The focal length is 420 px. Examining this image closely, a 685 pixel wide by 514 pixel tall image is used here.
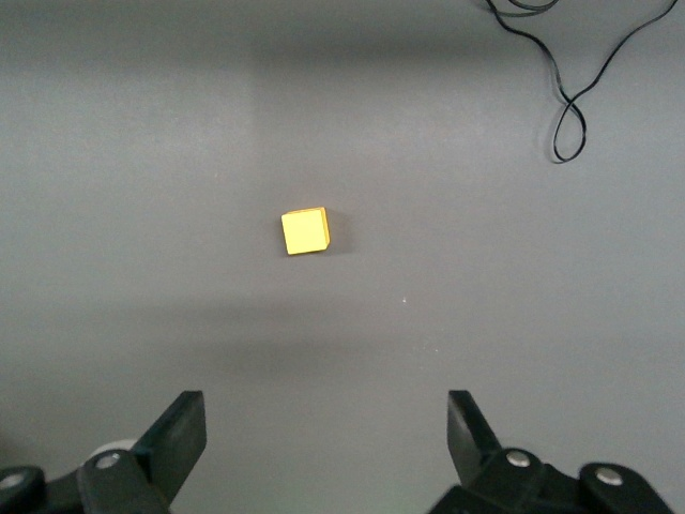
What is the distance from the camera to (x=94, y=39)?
0.535 meters

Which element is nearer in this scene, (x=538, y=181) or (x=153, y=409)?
(x=538, y=181)

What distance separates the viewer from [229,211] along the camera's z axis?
1.862 ft

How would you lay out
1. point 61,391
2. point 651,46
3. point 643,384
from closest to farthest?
point 651,46 < point 643,384 < point 61,391

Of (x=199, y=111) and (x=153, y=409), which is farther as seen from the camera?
(x=153, y=409)

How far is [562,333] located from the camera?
1.890 feet

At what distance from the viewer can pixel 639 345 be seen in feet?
1.882

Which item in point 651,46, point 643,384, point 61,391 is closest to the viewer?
point 651,46

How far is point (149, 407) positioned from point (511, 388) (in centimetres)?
54.1

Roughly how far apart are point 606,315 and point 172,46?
0.684 m

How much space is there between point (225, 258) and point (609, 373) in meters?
0.568

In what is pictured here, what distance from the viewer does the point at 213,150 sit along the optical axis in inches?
21.78

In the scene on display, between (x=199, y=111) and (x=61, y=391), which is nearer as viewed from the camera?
(x=199, y=111)

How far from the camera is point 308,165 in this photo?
55.1 centimetres

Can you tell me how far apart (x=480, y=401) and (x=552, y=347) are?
12.8 centimetres

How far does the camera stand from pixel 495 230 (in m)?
0.555

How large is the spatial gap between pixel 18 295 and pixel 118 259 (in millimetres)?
168

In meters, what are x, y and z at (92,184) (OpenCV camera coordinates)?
(-0.351, -0.103, 0.570)

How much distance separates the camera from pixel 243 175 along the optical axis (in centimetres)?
55.7

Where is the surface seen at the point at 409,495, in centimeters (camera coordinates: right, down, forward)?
(9.9, 36.5, 63.4)

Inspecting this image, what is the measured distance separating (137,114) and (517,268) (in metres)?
0.552

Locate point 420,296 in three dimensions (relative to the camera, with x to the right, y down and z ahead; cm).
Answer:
(10.4, 5.2, 57.6)

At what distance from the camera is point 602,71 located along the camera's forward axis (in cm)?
51.1
